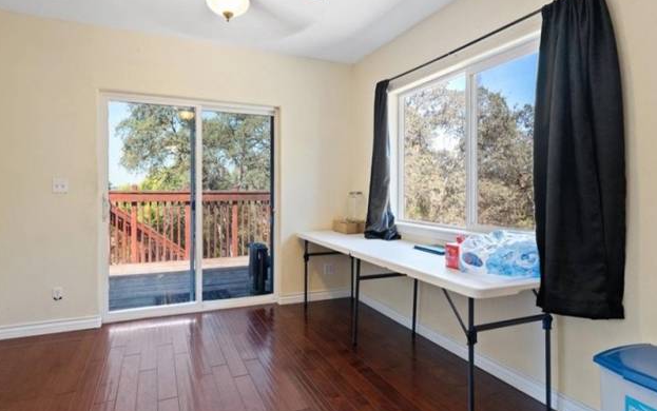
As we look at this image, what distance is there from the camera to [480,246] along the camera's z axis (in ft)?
6.91

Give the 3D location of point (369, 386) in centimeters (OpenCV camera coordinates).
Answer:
(23, 108, 229)

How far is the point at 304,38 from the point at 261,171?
1.36 meters

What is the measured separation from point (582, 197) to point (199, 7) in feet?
8.85

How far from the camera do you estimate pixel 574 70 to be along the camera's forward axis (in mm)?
1835

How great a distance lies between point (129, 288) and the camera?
328 cm

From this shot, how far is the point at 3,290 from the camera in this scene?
106 inches

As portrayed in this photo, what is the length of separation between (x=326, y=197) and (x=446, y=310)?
5.52ft

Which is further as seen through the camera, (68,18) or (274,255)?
(274,255)

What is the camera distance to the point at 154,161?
3232 mm

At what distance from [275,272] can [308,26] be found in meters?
2.37

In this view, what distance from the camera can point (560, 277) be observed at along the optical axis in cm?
190

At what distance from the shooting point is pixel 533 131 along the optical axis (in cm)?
221

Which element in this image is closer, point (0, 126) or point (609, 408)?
point (609, 408)

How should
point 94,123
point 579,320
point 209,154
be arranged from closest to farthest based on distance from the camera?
point 579,320, point 94,123, point 209,154

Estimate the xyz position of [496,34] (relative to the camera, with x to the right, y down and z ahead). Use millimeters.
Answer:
(1055, -1096, 2355)

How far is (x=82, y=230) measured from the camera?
2.92 metres

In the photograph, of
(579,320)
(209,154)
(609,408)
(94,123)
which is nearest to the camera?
(609,408)

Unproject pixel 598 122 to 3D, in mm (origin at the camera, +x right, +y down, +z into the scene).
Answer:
(1254, -395, 1807)

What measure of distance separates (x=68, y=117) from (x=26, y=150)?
1.31ft

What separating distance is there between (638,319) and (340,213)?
104 inches

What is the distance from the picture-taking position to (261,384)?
2246mm
